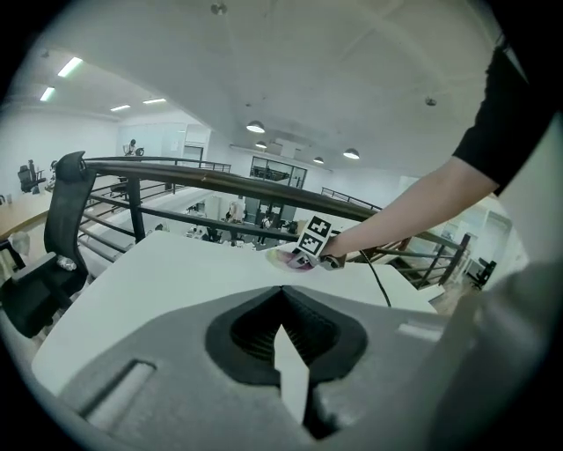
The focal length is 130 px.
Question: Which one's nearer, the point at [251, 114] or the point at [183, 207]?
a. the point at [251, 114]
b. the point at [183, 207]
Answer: b

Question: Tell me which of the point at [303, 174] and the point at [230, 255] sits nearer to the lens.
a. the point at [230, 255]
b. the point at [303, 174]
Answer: a

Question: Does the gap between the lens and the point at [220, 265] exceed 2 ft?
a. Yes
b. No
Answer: b

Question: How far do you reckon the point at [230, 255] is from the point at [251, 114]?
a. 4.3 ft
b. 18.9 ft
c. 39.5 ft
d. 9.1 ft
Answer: b

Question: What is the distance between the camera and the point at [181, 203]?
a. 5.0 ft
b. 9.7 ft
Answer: b

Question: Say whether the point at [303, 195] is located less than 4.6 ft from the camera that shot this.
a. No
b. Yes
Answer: b

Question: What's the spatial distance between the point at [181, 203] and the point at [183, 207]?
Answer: 0.4 ft

